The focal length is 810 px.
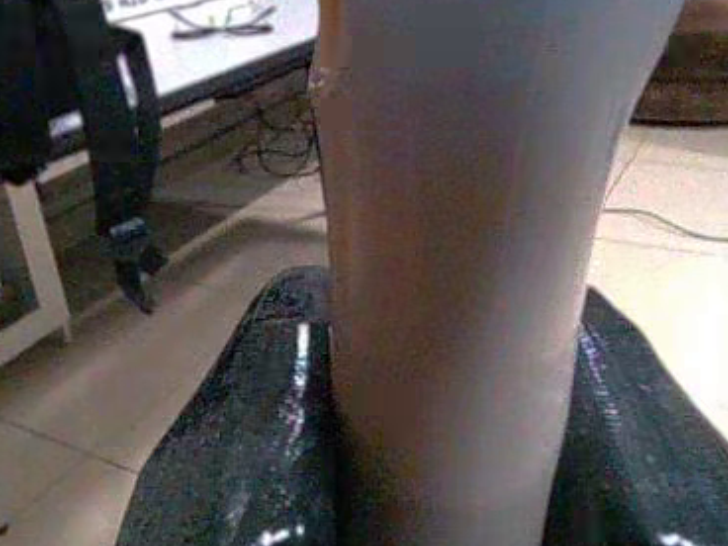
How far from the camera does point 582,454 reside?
0.066 meters

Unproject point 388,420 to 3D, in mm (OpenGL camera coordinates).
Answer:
(2, -11, -61)

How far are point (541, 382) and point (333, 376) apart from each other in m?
0.017

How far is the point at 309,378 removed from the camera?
0.067 meters

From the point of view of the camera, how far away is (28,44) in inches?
20.81

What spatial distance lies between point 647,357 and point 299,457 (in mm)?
33

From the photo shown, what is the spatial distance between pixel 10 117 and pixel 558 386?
1.812ft

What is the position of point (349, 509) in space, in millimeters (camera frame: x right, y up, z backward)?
(-1, -19, -67)

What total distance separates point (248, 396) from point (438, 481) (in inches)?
0.65

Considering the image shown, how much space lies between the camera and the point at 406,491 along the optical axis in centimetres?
6.3

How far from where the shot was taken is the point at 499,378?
0.191ft

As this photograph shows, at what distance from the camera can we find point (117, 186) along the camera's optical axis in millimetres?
596

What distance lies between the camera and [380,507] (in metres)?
0.065

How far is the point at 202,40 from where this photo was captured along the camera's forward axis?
92.6 centimetres

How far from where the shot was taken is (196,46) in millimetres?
908

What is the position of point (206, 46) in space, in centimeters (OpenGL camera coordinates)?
(-18.0, 25.9, -90.4)

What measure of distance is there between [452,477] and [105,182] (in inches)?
22.53
